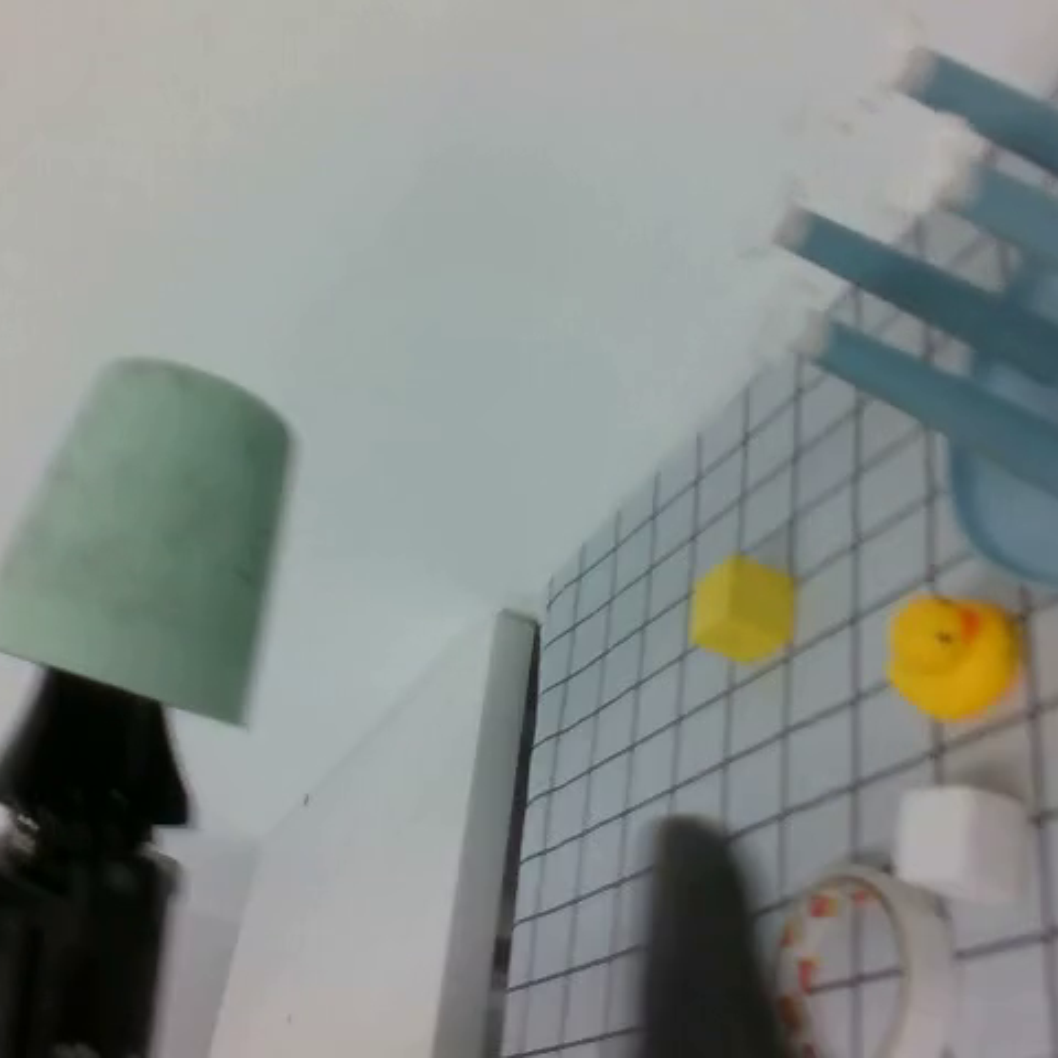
The width across the yellow cube works out to 49 mm.
From the camera's viewpoint, the closer of the yellow cube and the stand is the stand.
